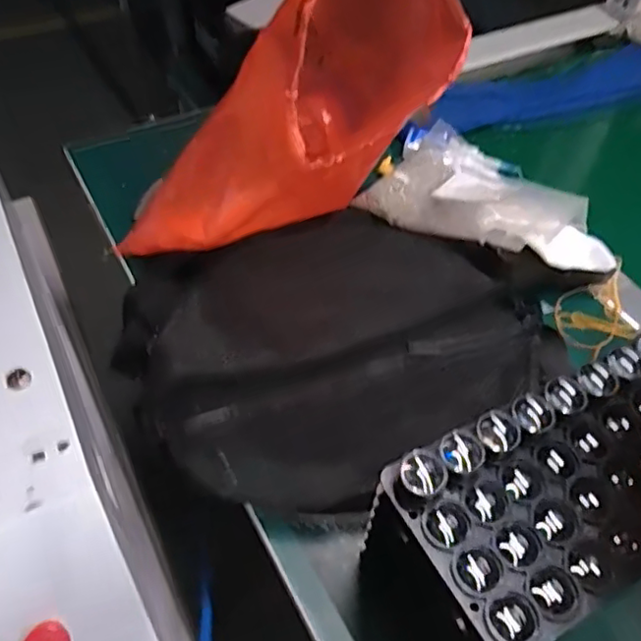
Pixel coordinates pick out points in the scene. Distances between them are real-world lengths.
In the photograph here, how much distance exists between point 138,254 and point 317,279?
176 mm

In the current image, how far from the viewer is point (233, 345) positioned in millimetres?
433

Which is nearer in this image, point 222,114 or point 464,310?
point 222,114

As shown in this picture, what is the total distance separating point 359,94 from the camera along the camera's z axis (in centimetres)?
53.6

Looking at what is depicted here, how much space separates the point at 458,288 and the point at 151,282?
0.835 ft

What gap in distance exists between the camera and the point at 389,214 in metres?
0.571

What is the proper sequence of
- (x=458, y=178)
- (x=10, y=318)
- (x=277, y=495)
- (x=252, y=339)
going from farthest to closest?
(x=458, y=178) > (x=10, y=318) > (x=252, y=339) > (x=277, y=495)

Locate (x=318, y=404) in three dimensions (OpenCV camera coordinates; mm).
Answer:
(-2, 59, 429)

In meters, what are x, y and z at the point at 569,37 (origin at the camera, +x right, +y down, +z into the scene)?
(0.352, -0.399, 0.858)

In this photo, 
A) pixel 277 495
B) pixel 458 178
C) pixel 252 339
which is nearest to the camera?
pixel 277 495

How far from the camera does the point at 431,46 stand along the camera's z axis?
19.22 inches

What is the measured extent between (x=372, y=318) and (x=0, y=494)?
28.8cm

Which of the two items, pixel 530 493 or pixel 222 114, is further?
pixel 222 114

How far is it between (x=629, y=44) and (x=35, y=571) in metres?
0.939

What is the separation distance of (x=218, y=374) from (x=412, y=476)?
180 millimetres

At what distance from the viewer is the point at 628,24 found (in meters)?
0.845

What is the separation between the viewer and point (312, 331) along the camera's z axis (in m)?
0.444

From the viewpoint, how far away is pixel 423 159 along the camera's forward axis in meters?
0.605

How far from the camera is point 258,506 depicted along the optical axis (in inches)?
15.28

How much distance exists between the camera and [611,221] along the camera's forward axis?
0.936m

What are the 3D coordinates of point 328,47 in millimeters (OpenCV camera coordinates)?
(7, -219, 487)

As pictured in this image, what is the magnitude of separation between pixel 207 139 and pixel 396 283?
0.566 feet
